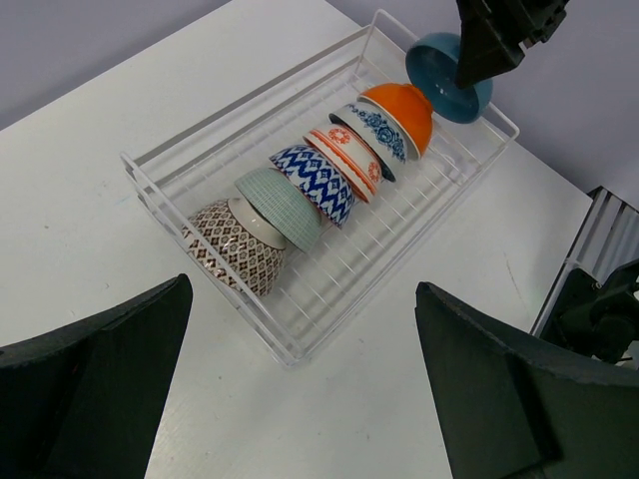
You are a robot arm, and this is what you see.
Would the teal bowl at pixel x=270, y=192 make it through a 0.03 meters-wide passage? True or false?
false
Between the dish rack at pixel x=324, y=284 and the brown-patterned bowl at pixel x=252, y=248, which is further from where the shot was taken?
the dish rack
Give the true size of the teal bowl at pixel x=270, y=192 along its longest axis.
0.098 meters
please estimate depth for the teal bowl at pixel x=270, y=192
0.383 meters
From where this photo was taken, how far away is the orange bowl at pixel x=404, y=102?
0.471 meters
